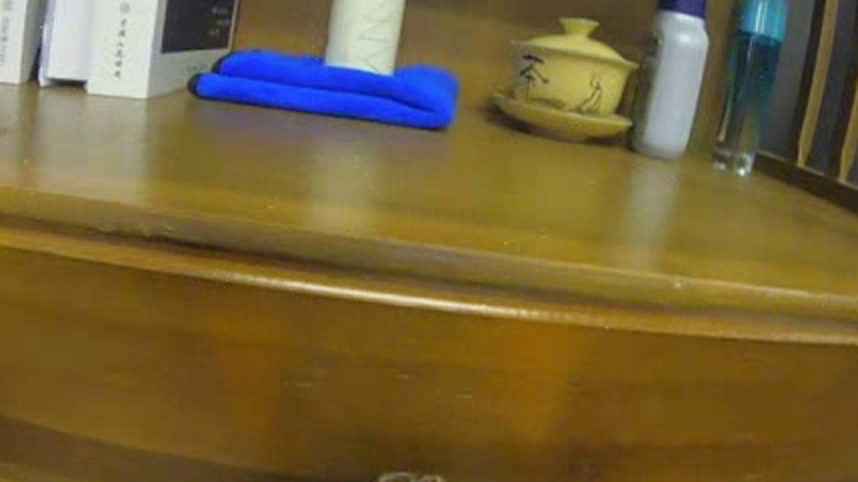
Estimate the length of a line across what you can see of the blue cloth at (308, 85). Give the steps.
Physical size: about 13.2 cm
Edge pixels: (207, 74), (454, 101)
Apparent size = sqrt((454 - 207)^2 + (101 - 74)^2) = 248 px
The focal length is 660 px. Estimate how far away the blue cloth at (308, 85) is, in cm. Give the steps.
Depth = focal length * physical size / apparent size = 660 * 13.2 / 248 = 35.1 cm
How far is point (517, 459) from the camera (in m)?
0.148
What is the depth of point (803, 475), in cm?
15.6
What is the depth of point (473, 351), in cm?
13.9
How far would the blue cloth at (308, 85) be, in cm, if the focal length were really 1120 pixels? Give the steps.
Depth = focal length * physical size / apparent size = 1120 * 13.2 / 248 = 59.6 cm
